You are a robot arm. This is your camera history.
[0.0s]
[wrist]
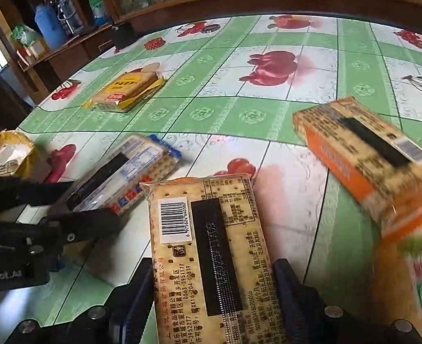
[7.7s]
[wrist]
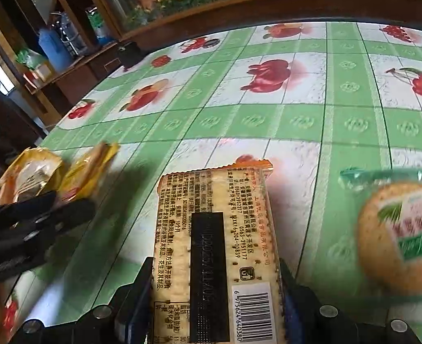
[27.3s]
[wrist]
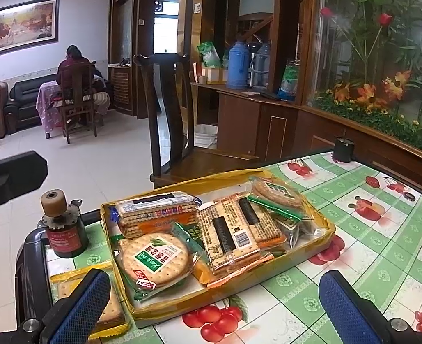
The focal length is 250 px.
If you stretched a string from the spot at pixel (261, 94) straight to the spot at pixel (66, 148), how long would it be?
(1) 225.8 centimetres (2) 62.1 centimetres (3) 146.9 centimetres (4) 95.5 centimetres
(1)

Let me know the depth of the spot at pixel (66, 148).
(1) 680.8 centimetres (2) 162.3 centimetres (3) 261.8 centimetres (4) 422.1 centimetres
(3)

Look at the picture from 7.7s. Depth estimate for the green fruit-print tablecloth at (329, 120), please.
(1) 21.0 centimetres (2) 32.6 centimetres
(1)

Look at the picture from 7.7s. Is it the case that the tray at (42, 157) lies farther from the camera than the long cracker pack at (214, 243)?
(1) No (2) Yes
(2)

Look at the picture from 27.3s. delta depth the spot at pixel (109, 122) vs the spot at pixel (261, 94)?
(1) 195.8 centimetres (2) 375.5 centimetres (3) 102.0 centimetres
(1)

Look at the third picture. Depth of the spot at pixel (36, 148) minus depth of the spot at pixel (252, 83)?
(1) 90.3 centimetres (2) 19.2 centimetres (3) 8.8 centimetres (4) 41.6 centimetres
(1)

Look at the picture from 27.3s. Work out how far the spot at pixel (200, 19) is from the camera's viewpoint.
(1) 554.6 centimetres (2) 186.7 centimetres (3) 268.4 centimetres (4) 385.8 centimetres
(2)

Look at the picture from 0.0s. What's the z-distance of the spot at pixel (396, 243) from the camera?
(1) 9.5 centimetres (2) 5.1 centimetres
(1)

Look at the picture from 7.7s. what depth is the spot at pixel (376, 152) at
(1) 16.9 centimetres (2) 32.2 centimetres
(1)

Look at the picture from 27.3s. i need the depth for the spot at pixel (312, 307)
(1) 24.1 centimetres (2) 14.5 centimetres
(1)

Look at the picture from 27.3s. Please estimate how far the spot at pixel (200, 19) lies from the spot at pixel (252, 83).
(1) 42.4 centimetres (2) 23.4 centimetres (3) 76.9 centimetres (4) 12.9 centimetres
(3)

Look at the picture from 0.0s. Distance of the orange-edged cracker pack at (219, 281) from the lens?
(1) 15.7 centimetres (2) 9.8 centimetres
(2)

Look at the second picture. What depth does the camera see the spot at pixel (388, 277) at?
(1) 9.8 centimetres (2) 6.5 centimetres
(1)

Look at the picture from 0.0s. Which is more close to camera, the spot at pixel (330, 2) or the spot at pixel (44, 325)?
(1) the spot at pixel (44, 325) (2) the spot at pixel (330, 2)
(1)

